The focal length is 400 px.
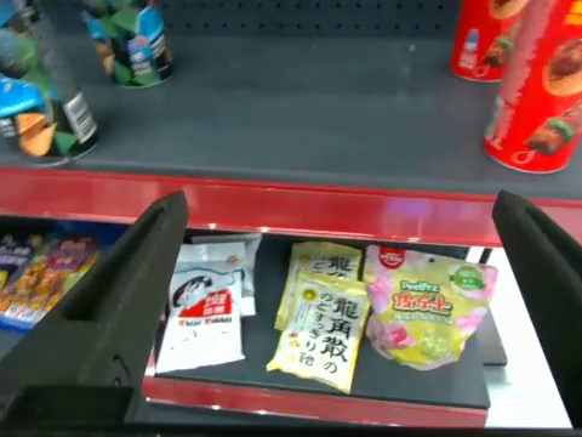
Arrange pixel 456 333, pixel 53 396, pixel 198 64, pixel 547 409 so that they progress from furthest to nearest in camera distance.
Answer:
1. pixel 547 409
2. pixel 456 333
3. pixel 198 64
4. pixel 53 396

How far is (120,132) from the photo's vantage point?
0.359 metres

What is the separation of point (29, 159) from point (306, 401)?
19.17 inches

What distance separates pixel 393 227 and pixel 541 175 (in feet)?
0.383

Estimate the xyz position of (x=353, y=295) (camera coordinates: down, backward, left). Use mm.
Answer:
(133, -691, -110)

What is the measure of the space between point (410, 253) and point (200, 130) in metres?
0.323

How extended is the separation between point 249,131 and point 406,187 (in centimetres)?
14.6

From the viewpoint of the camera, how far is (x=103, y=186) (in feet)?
1.049

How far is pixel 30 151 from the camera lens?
0.313 metres

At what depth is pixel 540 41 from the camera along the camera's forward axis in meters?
0.241

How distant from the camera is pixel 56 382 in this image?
0.222 ft

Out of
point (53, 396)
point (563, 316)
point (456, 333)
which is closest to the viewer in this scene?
point (53, 396)

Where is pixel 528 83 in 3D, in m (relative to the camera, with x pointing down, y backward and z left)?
(-0.090, -0.257, -0.157)

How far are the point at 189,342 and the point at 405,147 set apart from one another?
0.487 m

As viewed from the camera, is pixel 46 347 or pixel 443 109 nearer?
pixel 46 347

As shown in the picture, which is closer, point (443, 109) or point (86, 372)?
point (86, 372)

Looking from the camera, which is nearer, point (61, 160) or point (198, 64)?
point (61, 160)

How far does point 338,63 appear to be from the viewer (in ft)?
1.490

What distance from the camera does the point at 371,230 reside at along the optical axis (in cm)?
30.1

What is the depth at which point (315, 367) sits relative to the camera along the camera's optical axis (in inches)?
23.91

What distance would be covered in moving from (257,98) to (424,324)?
0.387 m

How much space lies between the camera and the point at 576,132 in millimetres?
271

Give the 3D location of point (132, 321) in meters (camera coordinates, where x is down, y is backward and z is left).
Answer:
(0.023, -0.091, 0.035)
